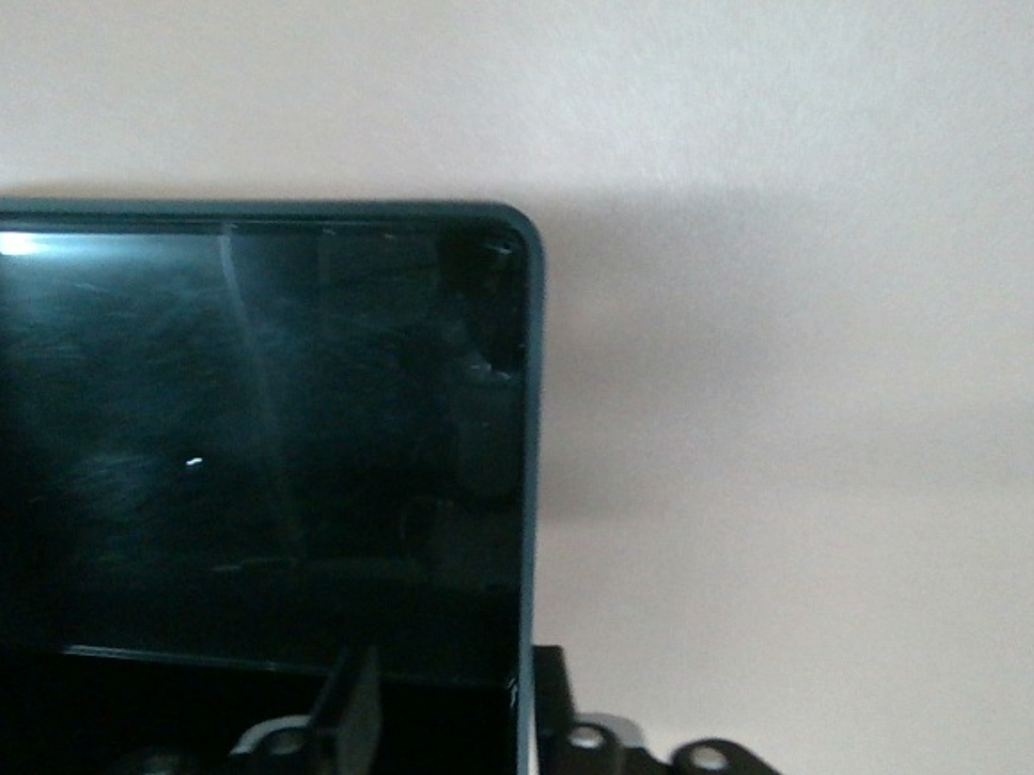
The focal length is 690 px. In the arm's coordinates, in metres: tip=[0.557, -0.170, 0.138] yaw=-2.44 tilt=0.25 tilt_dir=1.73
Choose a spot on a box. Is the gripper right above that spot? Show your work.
Box: at (530, 448)
Where the gripper would land: (513, 462)
Gap right in the image: about 0.014 m
Gap up in the image: about 0.035 m
Image right, in the arm's axes = (cos(yaw), sin(yaw)) = (cos(-2.44), sin(-2.44)) = (-0.764, -0.645)
Image up, in the arm's axes = (-sin(yaw), cos(yaw)) = (0.645, -0.764)
Move = gap right * image right + gap up * image up = 0.014 * (-0.764, -0.645) + 0.035 * (0.645, -0.764) = (0.012, -0.036) m
New position = tip + move = (0.557, -0.170) + (0.012, -0.036) = (0.569, -0.206) m
Length of the move = sqrt(0.012^2 + (-0.036)^2) = 0.038 m
Lined up (within 0.02 m)? 0.038 >= 0.02, so no
